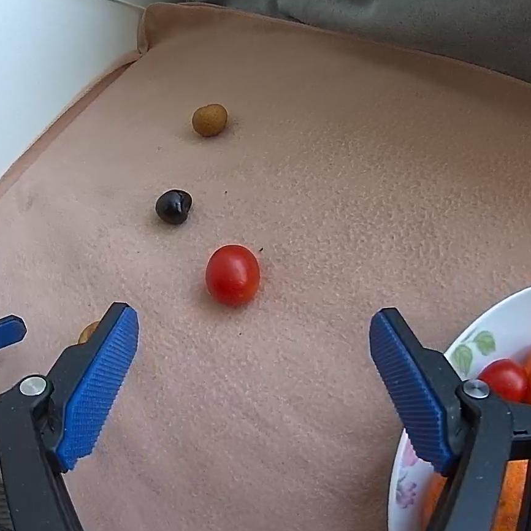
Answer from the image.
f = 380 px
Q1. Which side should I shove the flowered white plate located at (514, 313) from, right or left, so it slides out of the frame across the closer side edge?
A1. left

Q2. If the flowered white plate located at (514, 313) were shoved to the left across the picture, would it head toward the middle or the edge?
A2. the middle

